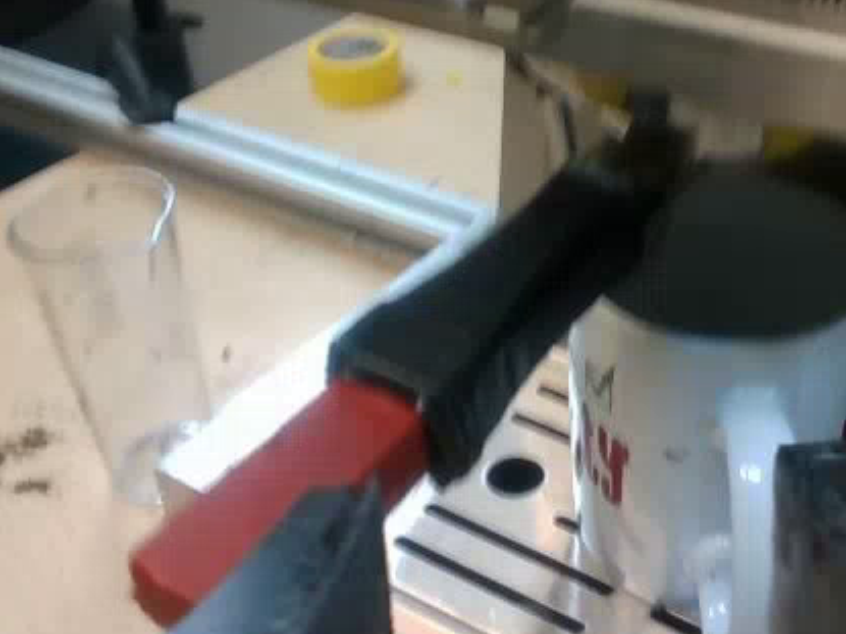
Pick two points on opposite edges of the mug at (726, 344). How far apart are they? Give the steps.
Actual size: about 12.1 cm
Edges: (640, 596), (783, 181)
Size in the image = sqrt((783 - 640)^2 + (596 - 181)^2) = 439 px
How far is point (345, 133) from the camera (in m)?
0.700
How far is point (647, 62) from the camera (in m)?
0.225
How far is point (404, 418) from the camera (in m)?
0.203
